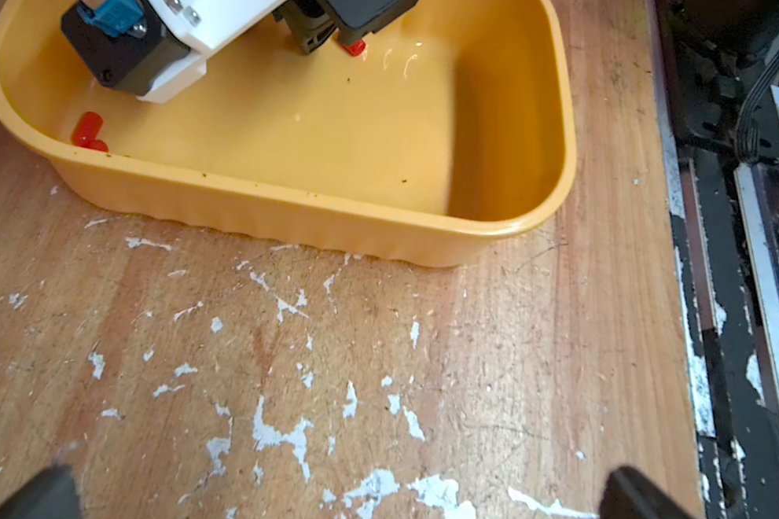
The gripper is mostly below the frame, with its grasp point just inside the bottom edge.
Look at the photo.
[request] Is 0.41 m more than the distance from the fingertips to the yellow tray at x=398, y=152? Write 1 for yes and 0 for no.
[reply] 1
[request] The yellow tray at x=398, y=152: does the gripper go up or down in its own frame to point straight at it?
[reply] down
